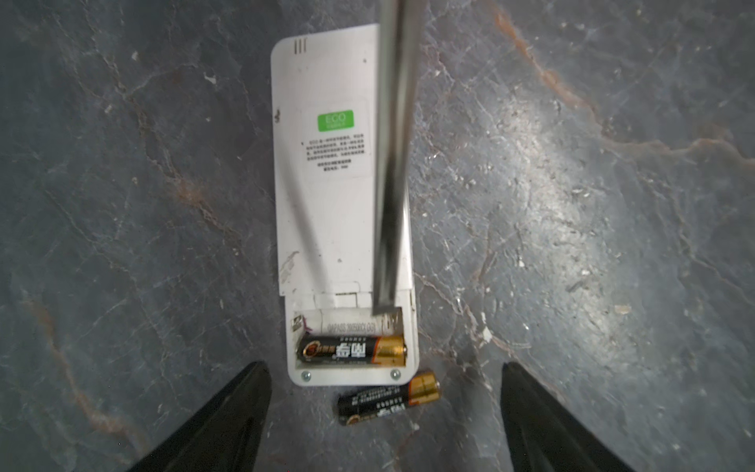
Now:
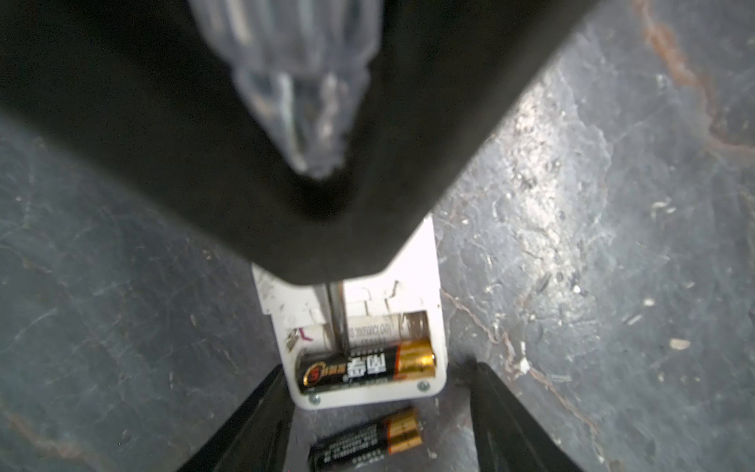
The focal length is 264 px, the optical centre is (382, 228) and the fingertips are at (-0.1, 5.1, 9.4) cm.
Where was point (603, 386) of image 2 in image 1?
[562, 352]
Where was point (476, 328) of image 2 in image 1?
[442, 301]
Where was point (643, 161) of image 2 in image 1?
[555, 159]
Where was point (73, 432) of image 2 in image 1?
[121, 406]
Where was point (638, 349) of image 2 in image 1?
[586, 315]
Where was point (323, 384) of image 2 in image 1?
[318, 357]
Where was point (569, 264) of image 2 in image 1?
[511, 243]
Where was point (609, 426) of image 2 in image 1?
[575, 393]
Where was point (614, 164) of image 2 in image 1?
[533, 163]
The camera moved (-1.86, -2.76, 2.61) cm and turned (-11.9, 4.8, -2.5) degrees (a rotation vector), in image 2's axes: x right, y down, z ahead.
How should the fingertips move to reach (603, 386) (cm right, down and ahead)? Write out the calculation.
Match in image 1: (562, 352)
Lens distortion: small
Corrected for the turn = (562, 352) rotated by (11.9, -4.8, 2.5) degrees = (516, 292)
Disparity in y = 292 - 386 = -94 px
Pixels from centre = 292 - 228 = 64 px
Depth = (focal length · move down - pixels from centre · move ahead) / disparity = (264 · (-2.76) - 64 · 2.61) / (-94) = (-728.64 - 167.04) / (-94) = -895.68 / (-94) = 9.5 cm
Right of the camera ≈ 8.0 cm
Down from the camera ≈ 5.3 cm
From the fingertips = (right, down, depth) - fingertips = (8.0, 5.3, 9.5) - (-0.1, 5.1, 9.4) = (8.1, 0.2, 0.1) cm
Is that point where the fingertips would close? no
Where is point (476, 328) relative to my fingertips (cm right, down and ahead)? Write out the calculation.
Match in image 1: (442, 301)
Lens distortion: small
Corrected for the turn = (442, 301) rotated by (11.9, -4.8, 2.5) degrees = (415, 246)
Disparity in y = 246 - 328 = -82 px
Pixels from centre = 246 - 228 = 18 px
Depth = (focal length · move down - pixels from centre · move ahead) / disparity = (264 · (-2.76) - 18 · 2.61) / (-82) = (-728.64 - 46.98) / (-82) = -775.62 / (-82) = 9.5 cm
Right of the camera ≈ 3.4 cm
Down from the camera ≈ 3.4 cm
From the fingertips = (right, down, depth) - fingertips = (3.4, 3.4, 9.5) - (-0.1, 5.1, 9.4) = (3.5, -1.7, 0.1) cm
Is that point where the fingertips would close? maybe
